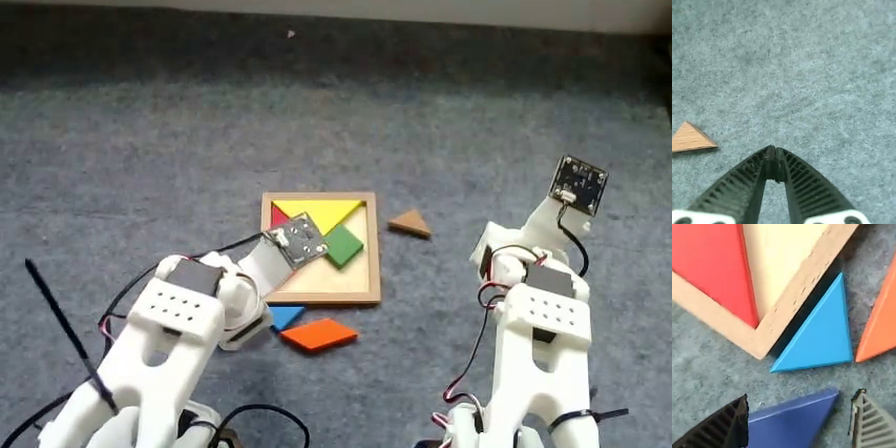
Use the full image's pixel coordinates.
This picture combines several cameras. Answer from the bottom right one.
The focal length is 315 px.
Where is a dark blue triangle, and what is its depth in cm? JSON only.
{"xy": [788, 432], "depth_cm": 13.6}
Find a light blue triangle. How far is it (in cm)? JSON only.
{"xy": [822, 335], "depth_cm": 12.5}
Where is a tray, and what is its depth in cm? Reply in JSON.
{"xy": [682, 294], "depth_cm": 12.8}
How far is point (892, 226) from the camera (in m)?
0.119
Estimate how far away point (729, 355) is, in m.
0.142
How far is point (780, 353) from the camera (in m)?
0.138
